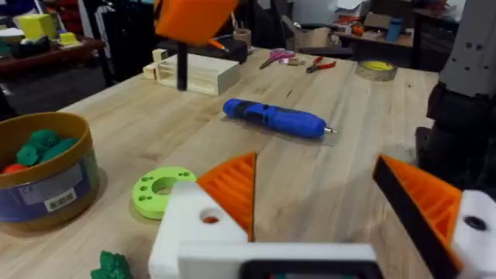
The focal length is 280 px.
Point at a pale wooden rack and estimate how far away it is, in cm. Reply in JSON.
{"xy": [194, 71], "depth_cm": 69.6}
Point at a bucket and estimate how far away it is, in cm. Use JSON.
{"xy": [43, 178], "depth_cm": 30.2}
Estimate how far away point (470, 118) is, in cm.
36.7
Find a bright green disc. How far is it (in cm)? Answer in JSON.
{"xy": [161, 192], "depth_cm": 39.8}
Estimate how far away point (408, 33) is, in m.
1.97
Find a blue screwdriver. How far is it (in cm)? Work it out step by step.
Position in the image: (276, 120)
Edge pixels: (222, 108), (334, 131)
Size in the image = sqrt((334 - 222)^2 + (131 - 108)^2) = 114 px
Real size ≈ 22.5 cm
Distance from the camera = focal length * real size / size in the image = 280 * 22.5 / 114 = 55.3 cm
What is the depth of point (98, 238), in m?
0.34
